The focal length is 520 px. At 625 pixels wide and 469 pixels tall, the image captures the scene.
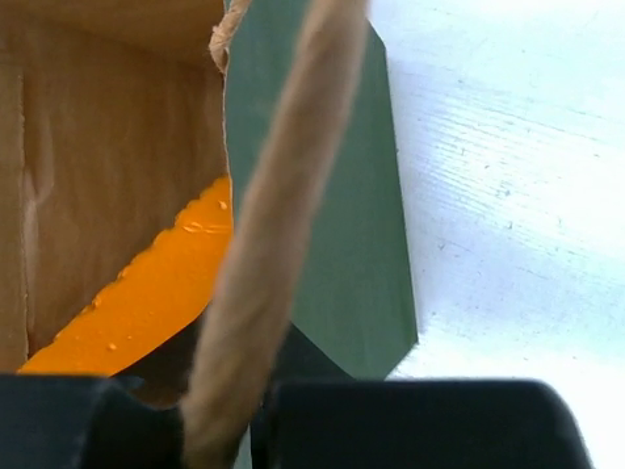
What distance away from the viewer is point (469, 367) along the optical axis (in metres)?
0.376

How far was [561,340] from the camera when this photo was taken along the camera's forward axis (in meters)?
0.358

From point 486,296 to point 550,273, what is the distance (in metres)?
0.044

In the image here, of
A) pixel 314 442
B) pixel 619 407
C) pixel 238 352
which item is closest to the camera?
pixel 314 442

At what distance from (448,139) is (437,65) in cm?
5.4

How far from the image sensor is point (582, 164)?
34.9cm

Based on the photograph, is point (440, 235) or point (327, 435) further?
point (440, 235)

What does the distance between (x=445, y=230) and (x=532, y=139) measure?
83mm

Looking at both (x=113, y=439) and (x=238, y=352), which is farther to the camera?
(x=238, y=352)

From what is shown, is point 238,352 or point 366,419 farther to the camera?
point 238,352

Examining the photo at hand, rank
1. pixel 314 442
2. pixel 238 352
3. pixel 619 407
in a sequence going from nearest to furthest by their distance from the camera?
pixel 314 442
pixel 238 352
pixel 619 407

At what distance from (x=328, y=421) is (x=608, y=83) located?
37.9cm

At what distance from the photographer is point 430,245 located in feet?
1.250

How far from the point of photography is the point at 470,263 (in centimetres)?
37.3

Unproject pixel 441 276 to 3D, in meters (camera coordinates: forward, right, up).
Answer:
(0.379, 0.093, -0.030)

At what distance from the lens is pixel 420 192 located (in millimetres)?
381

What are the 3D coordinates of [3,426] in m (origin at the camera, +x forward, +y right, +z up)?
(0.030, -0.019, -0.012)

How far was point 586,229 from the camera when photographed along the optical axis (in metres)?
0.350

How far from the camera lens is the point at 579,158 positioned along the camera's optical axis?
13.75 inches

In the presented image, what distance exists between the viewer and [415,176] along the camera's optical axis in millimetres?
381

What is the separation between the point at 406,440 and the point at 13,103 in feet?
0.882

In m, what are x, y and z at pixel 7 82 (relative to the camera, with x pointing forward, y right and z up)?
(0.235, -0.148, 0.074)

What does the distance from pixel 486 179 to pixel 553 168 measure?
4.2 cm
